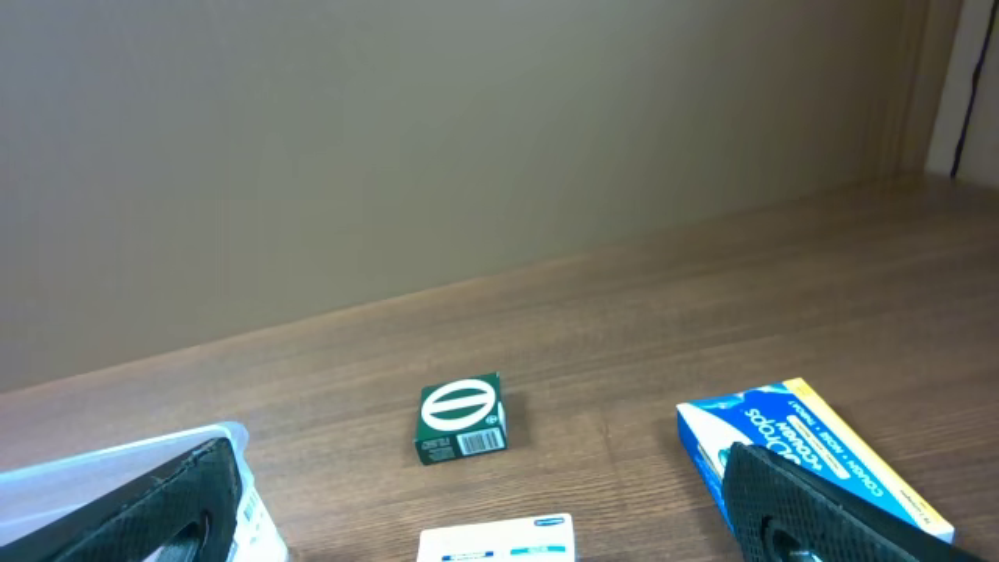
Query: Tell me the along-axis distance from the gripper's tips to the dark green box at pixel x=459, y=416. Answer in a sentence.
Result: For the fingertips to be even with the dark green box, the arm must advance 22.6 cm.
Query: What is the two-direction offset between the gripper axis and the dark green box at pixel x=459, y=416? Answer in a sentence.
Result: To center the dark green box at pixel x=459, y=416 on the tool axis, the gripper moves 2.8 cm left and 17.6 cm down.
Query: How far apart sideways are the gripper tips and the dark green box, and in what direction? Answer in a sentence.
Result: The left-right offset of the dark green box with respect to the end effector is 2.8 cm left.
